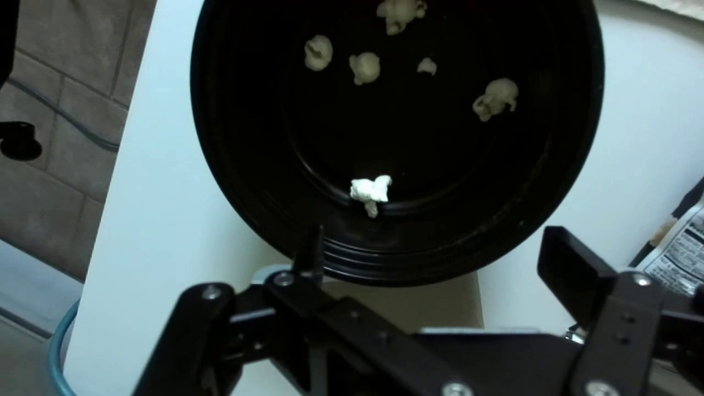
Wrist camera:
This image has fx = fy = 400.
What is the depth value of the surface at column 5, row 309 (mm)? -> About 1142 mm
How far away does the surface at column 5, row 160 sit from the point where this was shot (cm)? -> About 126.4 cm
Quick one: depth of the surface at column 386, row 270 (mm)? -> About 212 mm
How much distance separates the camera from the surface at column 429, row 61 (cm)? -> About 21.5 cm
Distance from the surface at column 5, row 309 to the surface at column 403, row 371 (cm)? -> About 148.7 cm
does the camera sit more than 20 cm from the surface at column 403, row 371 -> No
